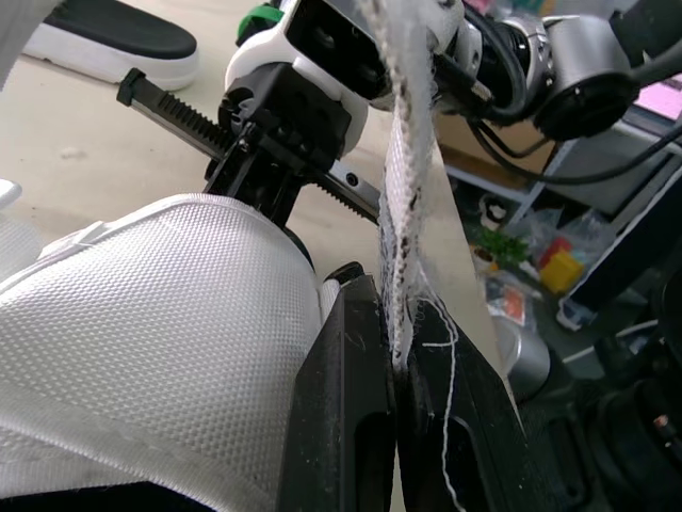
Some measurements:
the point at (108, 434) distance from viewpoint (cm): 6.2
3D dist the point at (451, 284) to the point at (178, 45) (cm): 24.9
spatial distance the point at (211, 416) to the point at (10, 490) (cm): 3.3
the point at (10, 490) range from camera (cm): 6.6
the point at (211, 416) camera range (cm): 6.9
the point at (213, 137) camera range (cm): 16.9
